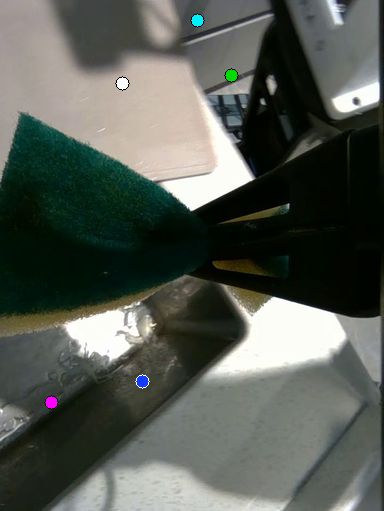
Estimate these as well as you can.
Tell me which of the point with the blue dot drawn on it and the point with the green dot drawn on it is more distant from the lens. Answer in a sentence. The point with the green dot drawn on it is more distant.
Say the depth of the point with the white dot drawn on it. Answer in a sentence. That's 334 mm.
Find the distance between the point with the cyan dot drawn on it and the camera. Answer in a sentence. The point with the cyan dot drawn on it sits about 831 mm away.
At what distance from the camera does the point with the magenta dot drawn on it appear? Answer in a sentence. That's 453 mm.
